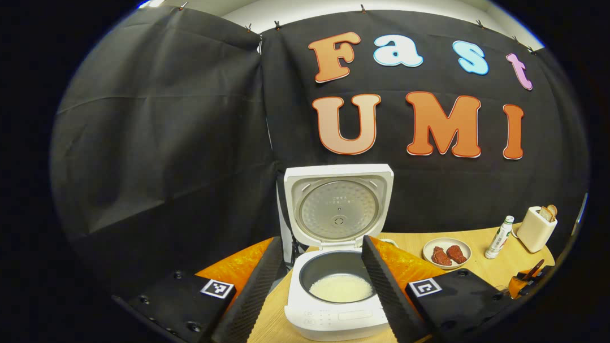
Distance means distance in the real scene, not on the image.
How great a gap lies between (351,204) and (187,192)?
1.786 ft

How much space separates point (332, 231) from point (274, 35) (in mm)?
1257

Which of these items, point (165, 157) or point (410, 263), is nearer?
point (410, 263)

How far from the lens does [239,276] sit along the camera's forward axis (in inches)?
3.32

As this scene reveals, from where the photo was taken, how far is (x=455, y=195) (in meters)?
0.577

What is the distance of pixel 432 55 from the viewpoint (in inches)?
18.79

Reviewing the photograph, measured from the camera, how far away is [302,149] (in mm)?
968

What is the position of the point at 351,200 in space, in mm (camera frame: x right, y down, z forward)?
(105, 74, 392)

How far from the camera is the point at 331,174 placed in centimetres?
35.6

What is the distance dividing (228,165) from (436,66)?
1033 mm

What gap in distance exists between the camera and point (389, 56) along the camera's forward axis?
0.589 meters

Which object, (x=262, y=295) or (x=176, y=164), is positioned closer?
(x=262, y=295)

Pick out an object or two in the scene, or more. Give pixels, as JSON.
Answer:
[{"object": "white rice cooker", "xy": [341, 315]}]

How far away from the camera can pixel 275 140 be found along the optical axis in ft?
3.285

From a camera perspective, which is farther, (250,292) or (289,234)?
(289,234)

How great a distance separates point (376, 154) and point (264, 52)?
96.8cm

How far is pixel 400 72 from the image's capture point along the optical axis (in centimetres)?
58.4

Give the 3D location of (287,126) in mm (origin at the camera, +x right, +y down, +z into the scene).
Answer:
(-98, -279, 955)
